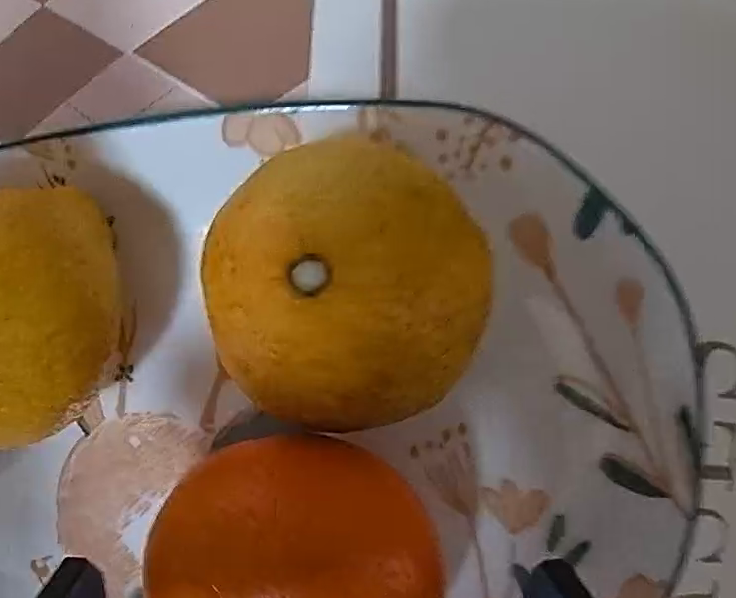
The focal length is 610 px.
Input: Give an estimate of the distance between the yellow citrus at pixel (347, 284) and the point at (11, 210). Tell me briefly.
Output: Just about 74 mm.
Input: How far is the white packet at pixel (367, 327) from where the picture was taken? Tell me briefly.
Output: I can't tell, because I don't see any white packet.
